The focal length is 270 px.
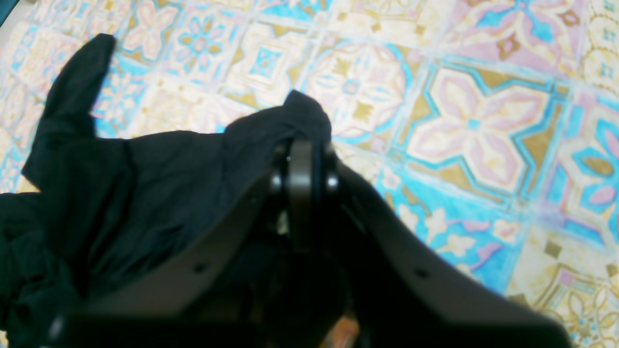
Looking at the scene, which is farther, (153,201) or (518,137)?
(153,201)

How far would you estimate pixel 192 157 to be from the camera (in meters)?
0.216

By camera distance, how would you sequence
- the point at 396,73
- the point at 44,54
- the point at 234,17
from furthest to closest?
the point at 44,54 > the point at 234,17 > the point at 396,73

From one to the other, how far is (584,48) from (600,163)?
7.2cm

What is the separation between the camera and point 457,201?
16.5 centimetres

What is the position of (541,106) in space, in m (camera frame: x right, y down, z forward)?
(0.142, -0.042, 0.160)

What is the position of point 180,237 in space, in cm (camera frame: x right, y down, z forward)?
(-9.9, 4.8, 20.4)

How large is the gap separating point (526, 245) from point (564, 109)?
8.5 centimetres

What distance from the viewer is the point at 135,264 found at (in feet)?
0.685

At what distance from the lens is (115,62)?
319mm

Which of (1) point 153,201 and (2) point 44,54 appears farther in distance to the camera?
(2) point 44,54

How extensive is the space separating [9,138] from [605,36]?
64.2cm

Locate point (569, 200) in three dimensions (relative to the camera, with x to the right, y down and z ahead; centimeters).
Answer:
(14.6, 1.5, 14.6)

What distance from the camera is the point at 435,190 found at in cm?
17.1

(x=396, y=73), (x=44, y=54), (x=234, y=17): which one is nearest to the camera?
(x=396, y=73)

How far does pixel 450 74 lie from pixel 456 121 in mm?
35

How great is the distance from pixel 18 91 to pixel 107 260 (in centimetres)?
37.4

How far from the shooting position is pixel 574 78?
0.157 m

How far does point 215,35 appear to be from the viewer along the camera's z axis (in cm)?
27.0

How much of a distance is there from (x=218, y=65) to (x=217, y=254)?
24.2 cm

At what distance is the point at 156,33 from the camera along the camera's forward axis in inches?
11.96

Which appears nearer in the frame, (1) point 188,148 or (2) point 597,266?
(2) point 597,266

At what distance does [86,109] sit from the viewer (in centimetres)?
29.8
